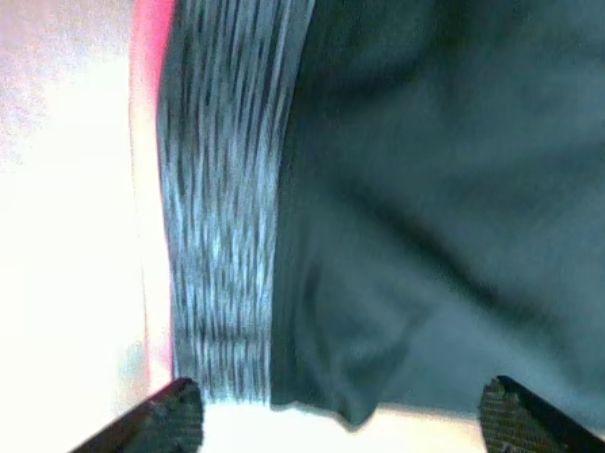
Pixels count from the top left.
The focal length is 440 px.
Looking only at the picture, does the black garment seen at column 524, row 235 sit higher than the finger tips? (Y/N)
Y
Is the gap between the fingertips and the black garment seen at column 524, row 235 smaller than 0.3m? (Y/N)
Y
